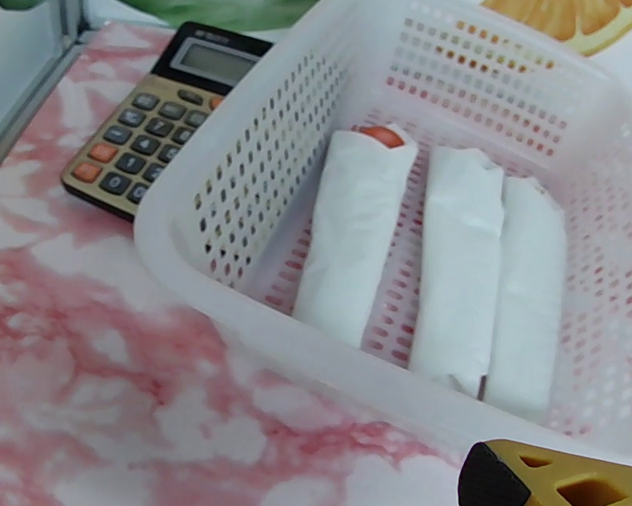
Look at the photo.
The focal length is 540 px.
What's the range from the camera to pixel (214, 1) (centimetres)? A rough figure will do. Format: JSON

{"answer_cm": 49}

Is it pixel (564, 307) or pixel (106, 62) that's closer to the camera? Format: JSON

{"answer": "pixel (564, 307)"}

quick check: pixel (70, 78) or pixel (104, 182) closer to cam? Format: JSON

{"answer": "pixel (104, 182)"}

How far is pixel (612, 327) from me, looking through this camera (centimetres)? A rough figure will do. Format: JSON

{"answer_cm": 27}

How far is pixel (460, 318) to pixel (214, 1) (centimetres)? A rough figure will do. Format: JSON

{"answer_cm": 39}

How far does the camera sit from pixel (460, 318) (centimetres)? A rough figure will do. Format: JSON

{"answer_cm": 30}

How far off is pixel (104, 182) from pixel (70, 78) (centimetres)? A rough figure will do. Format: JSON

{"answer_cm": 15}

